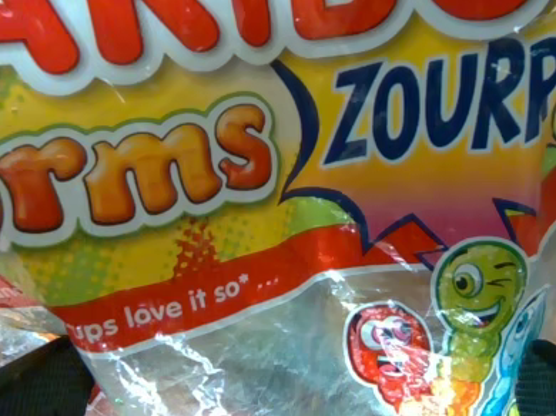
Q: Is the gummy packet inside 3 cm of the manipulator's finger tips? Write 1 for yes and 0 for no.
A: 0
